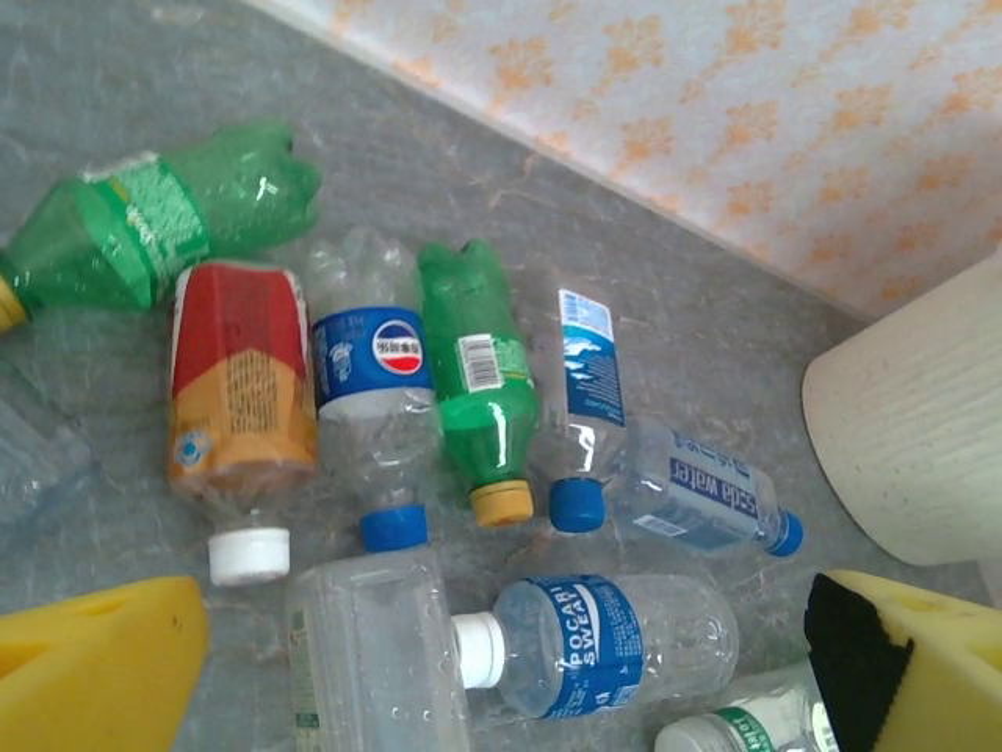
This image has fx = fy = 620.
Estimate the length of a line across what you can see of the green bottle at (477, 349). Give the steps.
True size ≈ 15.2 cm
Edge pixels: (460, 250), (508, 522)
Apparent size = √((508 - 460)² + (522 - 250)²) = 276 px
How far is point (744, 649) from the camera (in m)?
0.406
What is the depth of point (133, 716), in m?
0.079
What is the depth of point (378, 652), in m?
0.226
